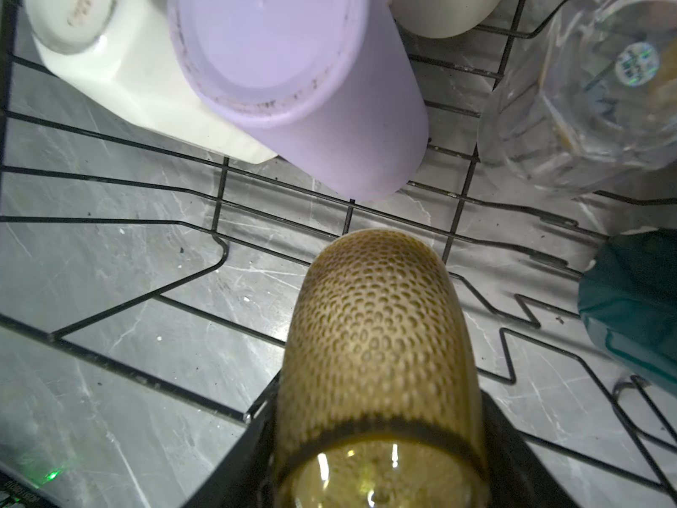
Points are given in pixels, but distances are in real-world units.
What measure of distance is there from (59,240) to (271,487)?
37.8 centimetres

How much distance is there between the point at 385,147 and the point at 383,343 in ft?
0.29

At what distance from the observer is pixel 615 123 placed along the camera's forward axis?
0.292ft

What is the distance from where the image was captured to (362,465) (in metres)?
0.06

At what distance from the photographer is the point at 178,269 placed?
0.29 metres

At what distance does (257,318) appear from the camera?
0.28m

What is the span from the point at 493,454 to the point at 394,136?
0.12 metres

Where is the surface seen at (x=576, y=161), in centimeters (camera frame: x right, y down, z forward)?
(9.5, -3.5, 10.1)

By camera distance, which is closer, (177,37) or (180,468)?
(177,37)

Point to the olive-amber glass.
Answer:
[373, 316]

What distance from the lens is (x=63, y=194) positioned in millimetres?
325

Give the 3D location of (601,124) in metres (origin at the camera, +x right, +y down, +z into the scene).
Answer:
(0.096, -0.044, 0.091)

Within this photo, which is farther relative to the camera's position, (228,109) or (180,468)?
(180,468)

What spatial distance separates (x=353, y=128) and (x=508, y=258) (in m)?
0.17

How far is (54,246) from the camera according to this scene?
33.7 cm

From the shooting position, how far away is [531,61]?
112mm

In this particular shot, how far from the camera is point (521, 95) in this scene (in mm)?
121

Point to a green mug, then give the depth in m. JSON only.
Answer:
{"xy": [676, 316], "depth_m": 0.103}

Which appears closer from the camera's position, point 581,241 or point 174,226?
point 581,241
